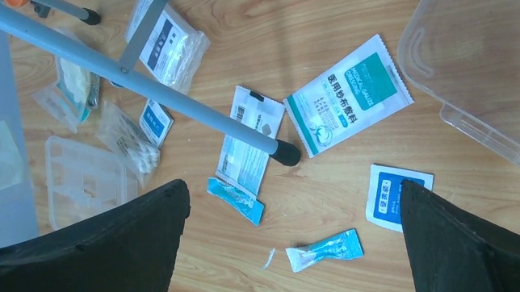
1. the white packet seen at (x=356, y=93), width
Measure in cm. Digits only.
5.7
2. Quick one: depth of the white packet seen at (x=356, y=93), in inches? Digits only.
11.1
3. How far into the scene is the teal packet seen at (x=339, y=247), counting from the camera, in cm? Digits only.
30.5
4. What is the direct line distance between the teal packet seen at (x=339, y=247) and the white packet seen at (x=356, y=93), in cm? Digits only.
13.4
